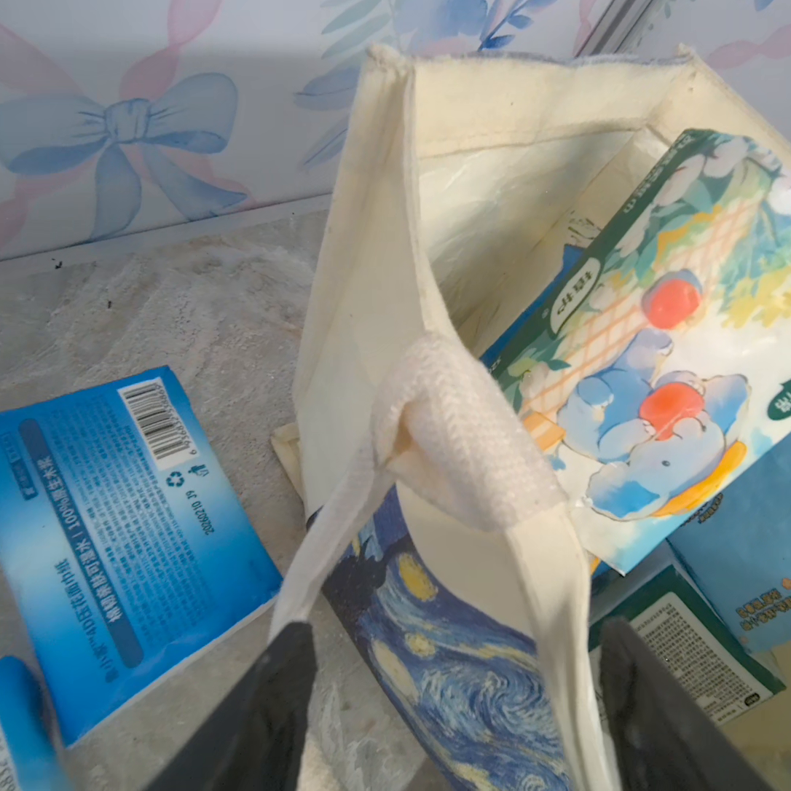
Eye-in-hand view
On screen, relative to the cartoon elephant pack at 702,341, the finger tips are lower.
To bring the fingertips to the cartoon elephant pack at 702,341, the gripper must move 7.4 cm to the right, 2.6 cm up and 7.4 cm forward.
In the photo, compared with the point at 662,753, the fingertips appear higher.
